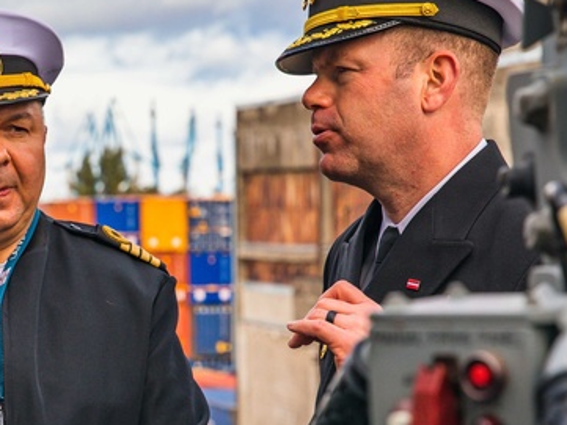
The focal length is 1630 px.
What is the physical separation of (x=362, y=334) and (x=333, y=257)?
2.94 ft

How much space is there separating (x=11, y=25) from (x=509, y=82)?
4.99 ft

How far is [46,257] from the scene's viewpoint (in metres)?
3.30

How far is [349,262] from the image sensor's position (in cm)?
356

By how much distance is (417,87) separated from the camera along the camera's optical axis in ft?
10.8

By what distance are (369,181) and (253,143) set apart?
26809mm

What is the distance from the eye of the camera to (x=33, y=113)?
10.9ft

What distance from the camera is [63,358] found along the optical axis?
3170 mm

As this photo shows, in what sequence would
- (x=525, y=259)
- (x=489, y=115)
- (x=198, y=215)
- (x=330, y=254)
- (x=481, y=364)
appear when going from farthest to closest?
(x=198, y=215), (x=489, y=115), (x=330, y=254), (x=525, y=259), (x=481, y=364)

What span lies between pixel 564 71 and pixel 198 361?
3525 cm

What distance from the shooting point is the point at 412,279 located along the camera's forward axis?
3201mm

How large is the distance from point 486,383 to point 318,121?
5.63 ft

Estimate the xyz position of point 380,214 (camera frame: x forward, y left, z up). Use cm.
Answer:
(353, -21, 0)

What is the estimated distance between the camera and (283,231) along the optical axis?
29656mm

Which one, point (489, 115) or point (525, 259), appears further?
point (489, 115)

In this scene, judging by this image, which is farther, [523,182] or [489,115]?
[489,115]

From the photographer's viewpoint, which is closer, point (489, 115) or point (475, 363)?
point (475, 363)

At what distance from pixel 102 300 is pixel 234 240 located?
28.5 m

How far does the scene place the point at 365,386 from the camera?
1.93 metres

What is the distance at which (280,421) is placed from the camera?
101 ft

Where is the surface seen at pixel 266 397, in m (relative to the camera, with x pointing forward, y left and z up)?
(30.94, 0.33, -3.52)

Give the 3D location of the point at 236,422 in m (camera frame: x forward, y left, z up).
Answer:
(32.34, 0.93, -4.19)

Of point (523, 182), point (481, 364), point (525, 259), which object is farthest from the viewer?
point (525, 259)
